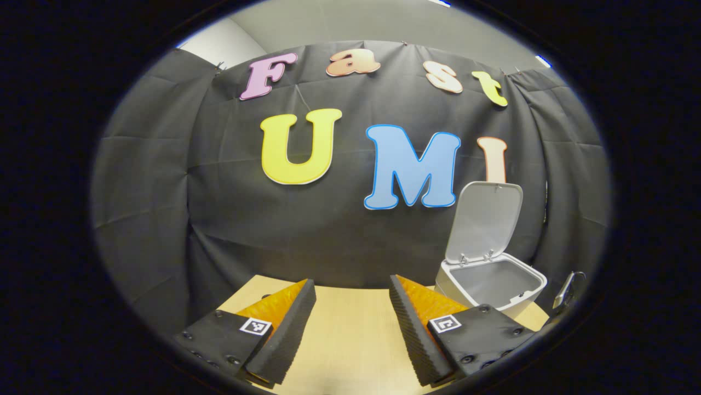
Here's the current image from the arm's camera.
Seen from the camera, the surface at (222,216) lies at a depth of 64.0 centimeters.
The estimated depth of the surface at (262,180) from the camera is 61.8 centimeters.
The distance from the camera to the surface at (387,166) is 58.5 centimeters.
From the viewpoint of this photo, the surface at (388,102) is 56.7 centimeters away.
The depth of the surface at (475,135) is 55.3 centimeters.
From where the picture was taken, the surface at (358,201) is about 61.1 centimeters away.
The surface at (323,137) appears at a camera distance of 59.6 centimeters.
